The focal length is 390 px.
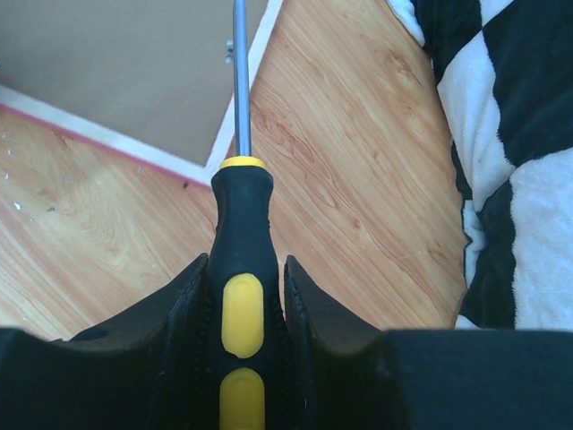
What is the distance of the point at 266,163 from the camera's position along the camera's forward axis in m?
0.387

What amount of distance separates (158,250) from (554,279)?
0.321 m

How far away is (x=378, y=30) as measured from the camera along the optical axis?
1.524 feet

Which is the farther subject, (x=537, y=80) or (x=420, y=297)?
(x=420, y=297)

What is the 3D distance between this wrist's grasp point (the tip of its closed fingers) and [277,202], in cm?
23.9

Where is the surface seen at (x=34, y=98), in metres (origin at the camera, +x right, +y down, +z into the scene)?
(-0.217, -0.100, 0.316)

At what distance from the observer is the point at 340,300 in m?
0.394

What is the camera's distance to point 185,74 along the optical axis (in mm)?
361

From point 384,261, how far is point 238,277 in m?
0.333

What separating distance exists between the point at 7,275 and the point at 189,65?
24.2cm

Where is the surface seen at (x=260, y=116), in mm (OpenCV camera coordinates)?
(-27, -100, 393)

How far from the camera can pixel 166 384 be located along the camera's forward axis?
7.4 cm

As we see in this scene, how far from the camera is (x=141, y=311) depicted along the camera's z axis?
0.089 meters

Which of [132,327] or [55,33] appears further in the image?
[55,33]

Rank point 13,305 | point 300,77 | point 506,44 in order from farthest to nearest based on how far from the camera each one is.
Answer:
point 300,77
point 506,44
point 13,305

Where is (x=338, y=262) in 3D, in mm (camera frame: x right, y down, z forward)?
(53, 49, 399)

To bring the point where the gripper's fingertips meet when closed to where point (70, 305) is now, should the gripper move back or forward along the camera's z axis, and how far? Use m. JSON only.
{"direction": "forward", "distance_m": 0.157}

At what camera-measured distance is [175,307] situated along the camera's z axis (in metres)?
0.091

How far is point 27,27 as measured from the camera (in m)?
0.319

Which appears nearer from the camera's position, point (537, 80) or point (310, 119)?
point (537, 80)

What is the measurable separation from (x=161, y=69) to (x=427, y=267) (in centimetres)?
34.6

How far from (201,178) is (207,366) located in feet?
0.898

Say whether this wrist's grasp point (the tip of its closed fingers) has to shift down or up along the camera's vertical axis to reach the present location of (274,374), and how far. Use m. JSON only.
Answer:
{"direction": "down", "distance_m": 0.023}

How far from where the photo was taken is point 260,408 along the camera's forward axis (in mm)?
94

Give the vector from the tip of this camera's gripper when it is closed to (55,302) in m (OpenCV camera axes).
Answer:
(-0.174, 0.053, 0.153)

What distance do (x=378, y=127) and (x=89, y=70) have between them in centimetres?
30.3

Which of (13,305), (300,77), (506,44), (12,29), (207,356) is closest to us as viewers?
(207,356)
